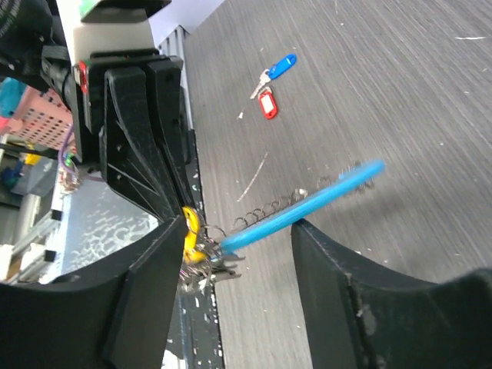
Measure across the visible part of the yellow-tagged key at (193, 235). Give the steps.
Actual size ≈ 4.1 cm
Edges: (193, 209), (195, 262)
Size in pixels = √((195 − 193)² + (262 − 209)²) = 53 px
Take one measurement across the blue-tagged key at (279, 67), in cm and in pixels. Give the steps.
Actual size ≈ 4.9 cm
Edges: (268, 76), (296, 55)
Size in pixels = √((296 − 268)² + (76 − 55)²) = 35 px
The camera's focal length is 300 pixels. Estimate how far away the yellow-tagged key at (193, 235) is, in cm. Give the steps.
Depth = focal length × actual size / size in pixels = 300 × 4.1 / 53 = 23.2 cm
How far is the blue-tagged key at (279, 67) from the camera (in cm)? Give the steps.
Depth = focal length × actual size / size in pixels = 300 × 4.9 / 35 = 42.0 cm
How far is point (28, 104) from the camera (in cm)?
76.4
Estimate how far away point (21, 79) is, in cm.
26.5
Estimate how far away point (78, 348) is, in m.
0.06
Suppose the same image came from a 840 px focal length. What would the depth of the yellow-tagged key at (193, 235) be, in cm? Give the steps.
Depth = focal length × actual size / size in pixels = 840 × 4.1 / 53 = 65.0 cm
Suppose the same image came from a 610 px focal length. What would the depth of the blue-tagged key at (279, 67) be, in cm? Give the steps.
Depth = focal length × actual size / size in pixels = 610 × 4.9 / 35 = 85.4 cm
